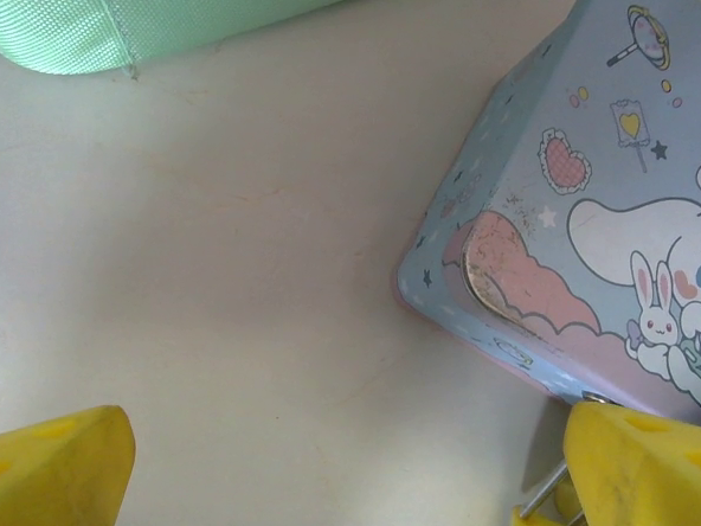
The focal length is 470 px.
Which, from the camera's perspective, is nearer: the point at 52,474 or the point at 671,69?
the point at 52,474

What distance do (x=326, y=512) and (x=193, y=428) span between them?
62 millimetres

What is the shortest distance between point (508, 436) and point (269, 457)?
10.3cm

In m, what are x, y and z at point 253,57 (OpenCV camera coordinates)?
(-0.042, -0.088, 0.197)

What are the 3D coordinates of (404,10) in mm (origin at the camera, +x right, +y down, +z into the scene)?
(25, -118, 215)

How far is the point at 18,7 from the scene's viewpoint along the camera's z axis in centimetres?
14.1

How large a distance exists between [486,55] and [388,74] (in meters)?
0.051

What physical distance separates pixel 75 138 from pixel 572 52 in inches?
7.13

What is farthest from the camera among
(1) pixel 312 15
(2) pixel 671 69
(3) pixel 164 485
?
(1) pixel 312 15

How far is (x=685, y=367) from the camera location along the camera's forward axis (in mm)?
141

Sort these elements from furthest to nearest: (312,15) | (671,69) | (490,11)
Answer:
(490,11), (312,15), (671,69)

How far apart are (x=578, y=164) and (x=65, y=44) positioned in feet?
0.582

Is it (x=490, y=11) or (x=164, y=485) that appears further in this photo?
(x=490, y=11)

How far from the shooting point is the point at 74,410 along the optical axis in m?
0.168

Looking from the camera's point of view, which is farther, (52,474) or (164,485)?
(164,485)

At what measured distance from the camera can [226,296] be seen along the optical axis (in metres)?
0.185

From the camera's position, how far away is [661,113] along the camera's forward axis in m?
0.149

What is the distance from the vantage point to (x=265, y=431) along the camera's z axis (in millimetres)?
183

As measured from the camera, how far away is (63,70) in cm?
17.4

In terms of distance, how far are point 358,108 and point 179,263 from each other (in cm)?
10.1

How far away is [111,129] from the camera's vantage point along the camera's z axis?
18.2cm

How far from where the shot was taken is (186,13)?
16.5cm

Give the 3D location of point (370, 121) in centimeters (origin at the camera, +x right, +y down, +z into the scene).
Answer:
(0.9, -6.3, 20.6)
